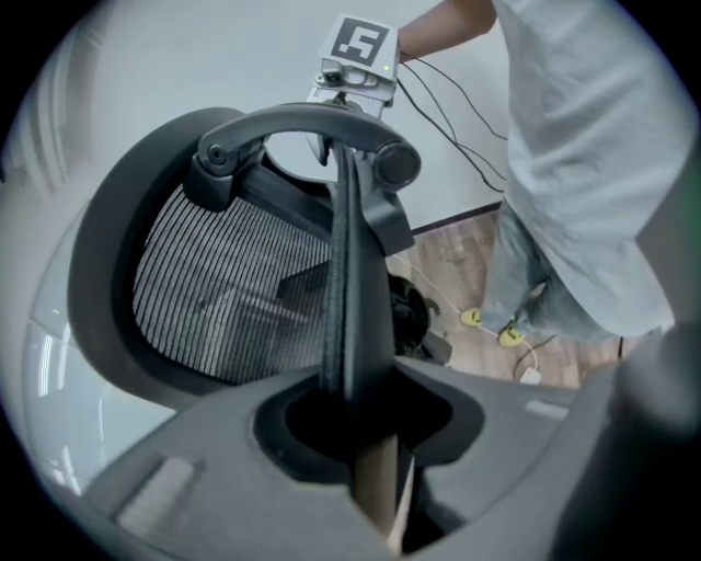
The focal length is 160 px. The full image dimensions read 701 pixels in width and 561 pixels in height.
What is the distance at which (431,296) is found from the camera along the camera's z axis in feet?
3.929

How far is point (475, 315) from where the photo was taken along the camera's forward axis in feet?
3.128
